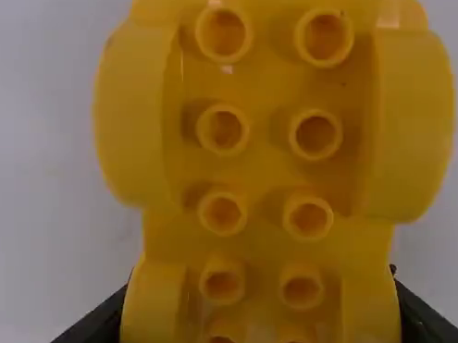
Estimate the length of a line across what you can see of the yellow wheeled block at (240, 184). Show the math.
Physical size ≈ 5.8 cm
Endpoints: (108, 184), (440, 184)
Size in pixels = 440 - 108 = 332 px
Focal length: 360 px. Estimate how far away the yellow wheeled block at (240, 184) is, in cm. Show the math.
Distance from the camera = focal length · physical size / size in pixels = 360 · 5.8 / 332 = 6.3 cm
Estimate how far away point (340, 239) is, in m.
0.073
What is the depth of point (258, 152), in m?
0.068
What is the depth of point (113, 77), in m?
0.060
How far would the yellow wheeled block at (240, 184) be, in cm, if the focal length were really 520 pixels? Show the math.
Distance from the camera = focal length · physical size / size in pixels = 520 · 5.8 / 332 = 9.1 cm
